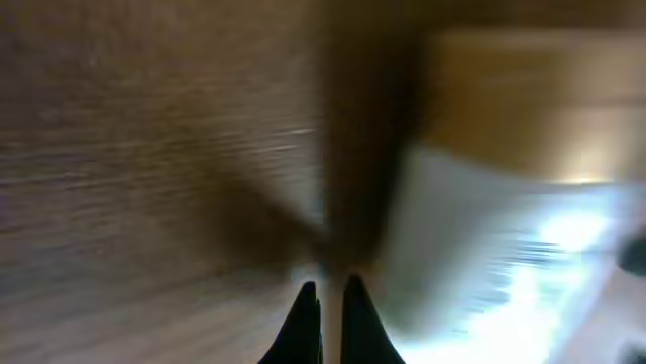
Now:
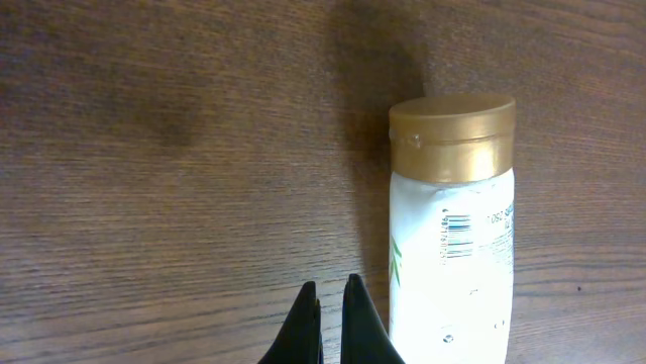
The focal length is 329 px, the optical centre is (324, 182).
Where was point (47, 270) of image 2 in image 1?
out of view
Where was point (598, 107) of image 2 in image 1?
out of view
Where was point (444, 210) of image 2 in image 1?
moved
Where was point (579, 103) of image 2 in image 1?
out of view
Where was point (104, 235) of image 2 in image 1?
out of view
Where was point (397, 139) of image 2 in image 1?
moved
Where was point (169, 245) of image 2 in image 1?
out of view
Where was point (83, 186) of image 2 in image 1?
out of view
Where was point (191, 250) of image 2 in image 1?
out of view
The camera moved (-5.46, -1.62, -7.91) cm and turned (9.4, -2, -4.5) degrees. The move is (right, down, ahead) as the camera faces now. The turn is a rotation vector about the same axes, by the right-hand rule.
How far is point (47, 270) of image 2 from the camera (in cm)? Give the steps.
Same point in image 1: out of view, so can't triangulate
Depth by eye ~ 12.1 cm
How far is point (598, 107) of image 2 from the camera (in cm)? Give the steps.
Same point in image 1: out of view, so can't triangulate
Depth by eye ~ 20.5 cm
